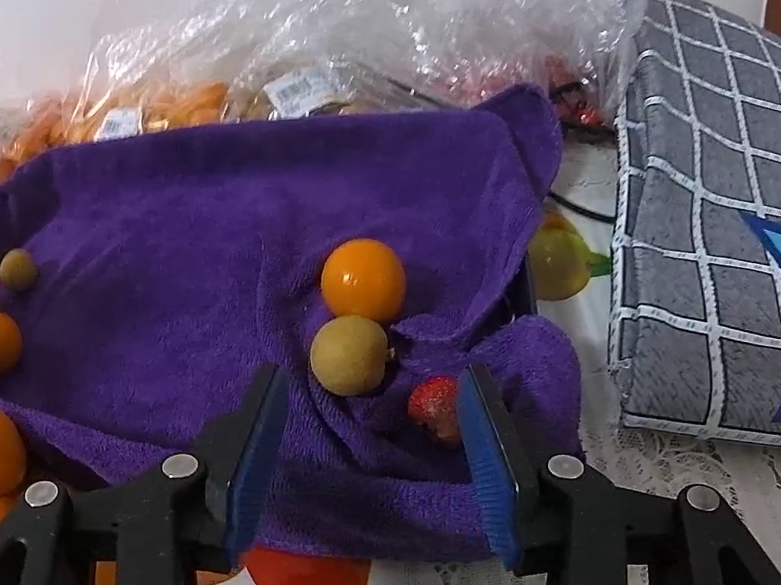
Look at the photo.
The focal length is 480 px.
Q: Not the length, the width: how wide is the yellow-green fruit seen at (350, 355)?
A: Roughly 0.026 meters.
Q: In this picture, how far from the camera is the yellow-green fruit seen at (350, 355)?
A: Roughly 0.154 meters.
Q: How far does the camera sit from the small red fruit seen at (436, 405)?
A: Roughly 0.139 meters.
